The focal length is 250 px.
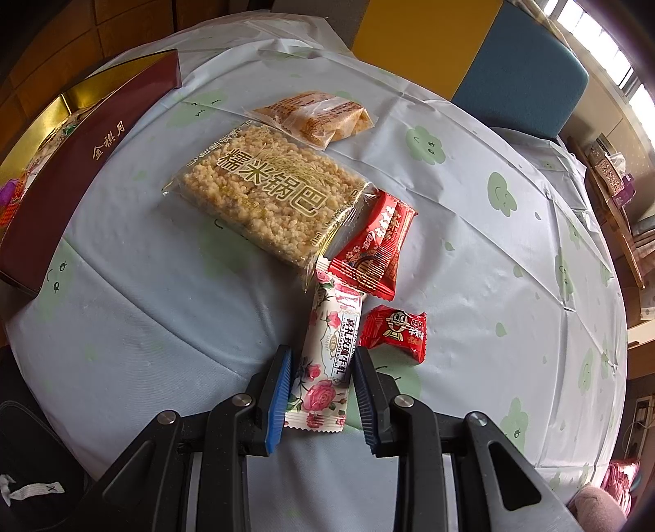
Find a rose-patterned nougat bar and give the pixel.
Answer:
[327,360]

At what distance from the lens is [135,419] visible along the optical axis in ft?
0.302

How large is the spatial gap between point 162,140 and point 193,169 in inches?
3.09

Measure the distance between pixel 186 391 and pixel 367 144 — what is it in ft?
0.710

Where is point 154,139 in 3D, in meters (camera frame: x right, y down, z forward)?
(-0.142, -0.125, 0.152)

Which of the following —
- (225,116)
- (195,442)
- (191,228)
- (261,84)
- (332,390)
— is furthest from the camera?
(261,84)

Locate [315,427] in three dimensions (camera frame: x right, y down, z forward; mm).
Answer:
(-3, 66, 105)

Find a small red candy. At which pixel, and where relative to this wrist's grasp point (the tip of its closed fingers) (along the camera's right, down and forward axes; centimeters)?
(395, 331), offset (3.5, -1.4, -0.9)

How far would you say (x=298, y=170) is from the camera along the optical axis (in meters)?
0.137

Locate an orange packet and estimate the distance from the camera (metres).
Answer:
(315, 116), 0.150 metres

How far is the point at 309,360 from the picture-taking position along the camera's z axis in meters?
0.110

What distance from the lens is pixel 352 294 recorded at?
12.5cm

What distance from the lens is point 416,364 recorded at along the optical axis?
0.131 meters

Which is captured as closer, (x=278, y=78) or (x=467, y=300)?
(x=467, y=300)

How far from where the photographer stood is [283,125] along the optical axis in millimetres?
150

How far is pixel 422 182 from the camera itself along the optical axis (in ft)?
0.597

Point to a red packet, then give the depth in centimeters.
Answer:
[374,250], 13.2 centimeters

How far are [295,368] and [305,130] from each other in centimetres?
15.0

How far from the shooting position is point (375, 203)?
5.87 inches

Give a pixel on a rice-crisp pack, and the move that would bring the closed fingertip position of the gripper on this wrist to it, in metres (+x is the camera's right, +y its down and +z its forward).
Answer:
(265, 192), offset (-0.031, -0.087, -0.002)

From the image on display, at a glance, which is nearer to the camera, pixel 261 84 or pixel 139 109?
pixel 139 109

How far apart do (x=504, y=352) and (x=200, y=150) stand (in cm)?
27.2
